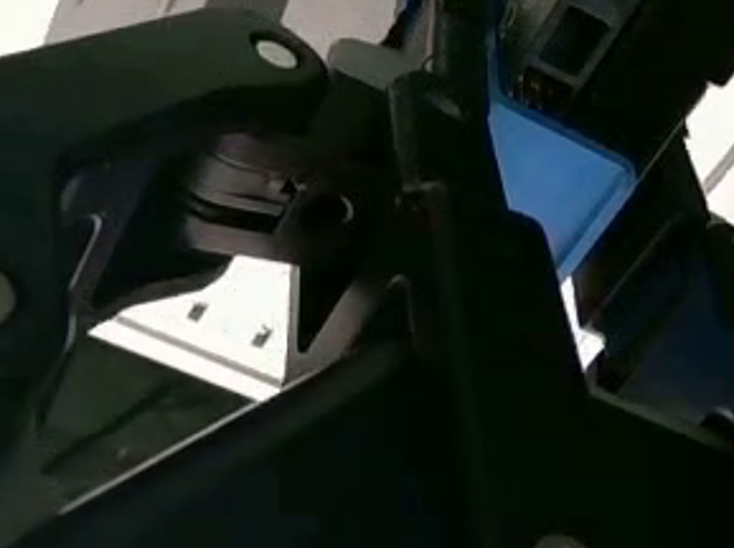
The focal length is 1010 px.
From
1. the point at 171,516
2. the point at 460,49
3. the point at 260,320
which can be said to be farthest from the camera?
the point at 260,320

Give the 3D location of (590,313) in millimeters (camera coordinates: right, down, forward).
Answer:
(30, 5, 136)

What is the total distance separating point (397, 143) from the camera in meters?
0.107

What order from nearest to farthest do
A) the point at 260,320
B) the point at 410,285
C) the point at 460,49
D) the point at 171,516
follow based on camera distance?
the point at 171,516 → the point at 410,285 → the point at 460,49 → the point at 260,320

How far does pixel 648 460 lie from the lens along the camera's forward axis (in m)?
0.084

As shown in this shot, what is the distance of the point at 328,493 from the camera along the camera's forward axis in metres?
0.072

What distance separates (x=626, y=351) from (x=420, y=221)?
46 mm

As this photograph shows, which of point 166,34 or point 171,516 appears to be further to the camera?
point 166,34

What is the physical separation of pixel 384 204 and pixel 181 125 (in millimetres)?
26

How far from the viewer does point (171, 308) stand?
1.939ft

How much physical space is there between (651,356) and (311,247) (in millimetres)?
43

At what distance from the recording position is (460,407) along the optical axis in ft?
0.246

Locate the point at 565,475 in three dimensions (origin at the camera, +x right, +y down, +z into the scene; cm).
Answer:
(1.4, 1.4, 7.3)

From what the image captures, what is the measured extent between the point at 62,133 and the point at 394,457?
0.038 metres

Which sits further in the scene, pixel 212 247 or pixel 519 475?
pixel 212 247

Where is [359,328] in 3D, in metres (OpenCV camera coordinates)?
(-0.001, 0.005, 0.096)

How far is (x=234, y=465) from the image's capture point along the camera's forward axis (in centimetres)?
7.1

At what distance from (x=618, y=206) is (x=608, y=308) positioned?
0.014 m

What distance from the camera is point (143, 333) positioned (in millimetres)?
602

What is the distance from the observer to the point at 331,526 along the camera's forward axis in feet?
0.231

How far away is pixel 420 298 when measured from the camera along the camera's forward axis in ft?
0.286

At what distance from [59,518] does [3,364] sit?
1.0cm
